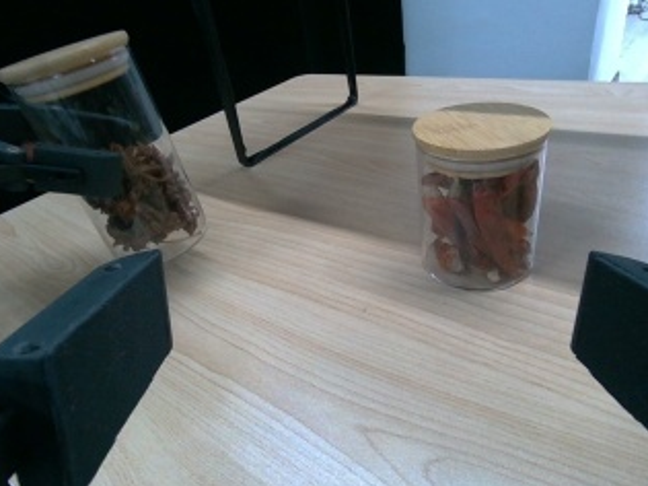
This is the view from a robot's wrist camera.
which is nearer, the point at (x=87, y=108) or the point at (x=64, y=213)
point at (x=87, y=108)
Is it the point at (x=529, y=215) or the point at (x=430, y=404) that's closer to the camera?
point at (x=430, y=404)
Which one is more in the foreground, the point at (x=492, y=190) or the point at (x=614, y=417)?
point at (x=614, y=417)
The point at (x=64, y=213) to the point at (x=529, y=215), how far (meters)?
0.346
